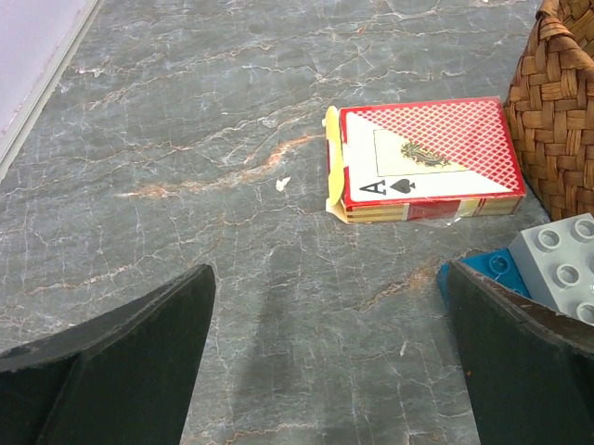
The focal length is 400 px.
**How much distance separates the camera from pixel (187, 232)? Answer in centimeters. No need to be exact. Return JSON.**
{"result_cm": 23}

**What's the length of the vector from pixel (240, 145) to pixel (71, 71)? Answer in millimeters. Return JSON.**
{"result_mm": 157}

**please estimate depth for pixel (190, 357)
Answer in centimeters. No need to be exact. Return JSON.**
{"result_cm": 13}

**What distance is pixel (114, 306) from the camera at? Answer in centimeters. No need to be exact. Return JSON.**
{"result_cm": 22}

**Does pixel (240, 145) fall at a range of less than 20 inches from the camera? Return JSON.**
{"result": true}

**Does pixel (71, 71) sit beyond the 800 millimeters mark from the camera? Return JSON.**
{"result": false}

